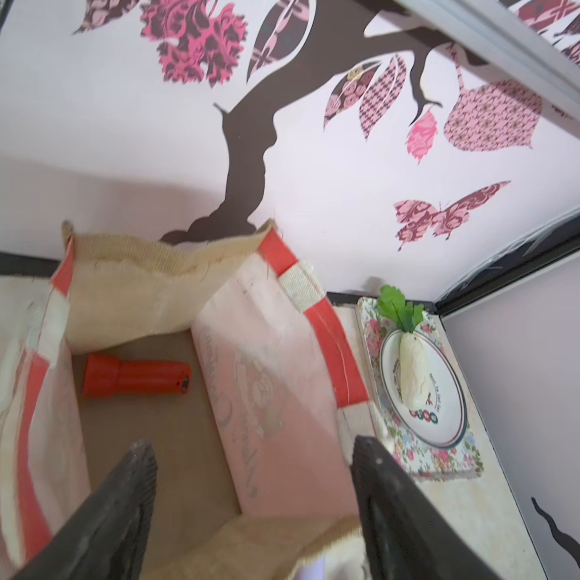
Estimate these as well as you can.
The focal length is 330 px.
If the gripper moves 0.3 meters in the direction it points, is it still short of the bag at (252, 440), or not?
Answer: no
